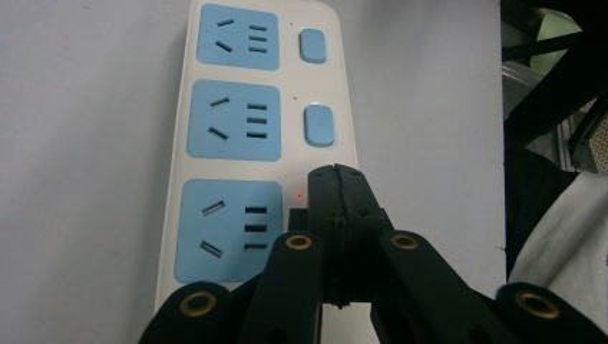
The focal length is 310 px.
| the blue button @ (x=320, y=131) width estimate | 12 mm. |
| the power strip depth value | 124 mm. |
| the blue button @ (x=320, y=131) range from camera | 125 mm. |
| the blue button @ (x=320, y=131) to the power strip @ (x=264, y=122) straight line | 23 mm. |
